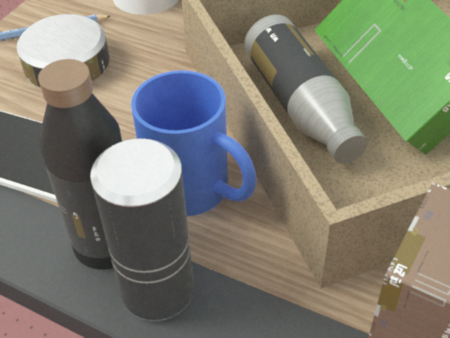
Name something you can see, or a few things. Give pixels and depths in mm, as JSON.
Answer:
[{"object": "bottle", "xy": [304, 86], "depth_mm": 558}, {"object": "can", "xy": [145, 226], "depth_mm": 388}]

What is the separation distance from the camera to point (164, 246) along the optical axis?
1.338 ft

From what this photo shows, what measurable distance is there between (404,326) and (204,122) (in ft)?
0.865

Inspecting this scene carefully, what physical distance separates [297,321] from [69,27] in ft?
1.209

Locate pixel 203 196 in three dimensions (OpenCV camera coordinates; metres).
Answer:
(-0.017, 0.021, 0.520)

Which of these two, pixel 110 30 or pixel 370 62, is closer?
pixel 370 62

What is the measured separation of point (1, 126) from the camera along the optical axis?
1.961 ft

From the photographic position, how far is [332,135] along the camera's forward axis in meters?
0.536

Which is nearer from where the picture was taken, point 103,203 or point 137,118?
point 103,203

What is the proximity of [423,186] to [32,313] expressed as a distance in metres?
1.069

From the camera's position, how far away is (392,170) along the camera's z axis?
55.7 cm

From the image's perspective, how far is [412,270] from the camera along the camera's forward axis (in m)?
0.312

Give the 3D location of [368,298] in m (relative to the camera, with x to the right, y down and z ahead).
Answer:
(0.103, 0.092, 0.478)

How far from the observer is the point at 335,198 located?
53.7 centimetres

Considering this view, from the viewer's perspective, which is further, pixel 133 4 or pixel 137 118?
pixel 133 4

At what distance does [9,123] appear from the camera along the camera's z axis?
600 mm

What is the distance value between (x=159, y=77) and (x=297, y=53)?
139 millimetres

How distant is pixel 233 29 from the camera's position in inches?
26.19
